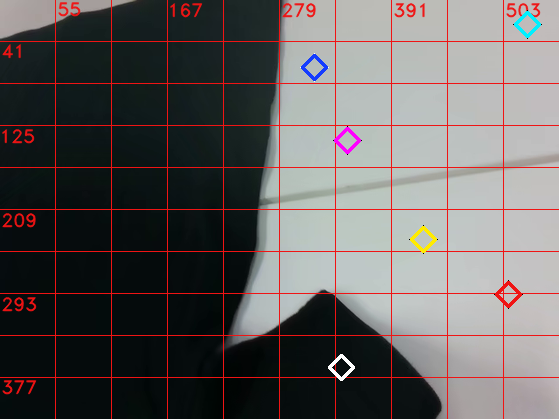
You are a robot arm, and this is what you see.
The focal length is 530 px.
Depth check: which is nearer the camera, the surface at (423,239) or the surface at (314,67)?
The surface at (423,239) is nearer the lens.
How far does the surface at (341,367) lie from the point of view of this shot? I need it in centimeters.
That's 25 centimetres.
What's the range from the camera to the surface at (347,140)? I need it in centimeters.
I'd estimate 35 centimetres.
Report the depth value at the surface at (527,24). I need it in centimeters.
I'd estimate 36 centimetres.
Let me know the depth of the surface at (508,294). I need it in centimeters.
That's 25 centimetres.
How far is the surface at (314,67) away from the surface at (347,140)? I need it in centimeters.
9 centimetres or so.
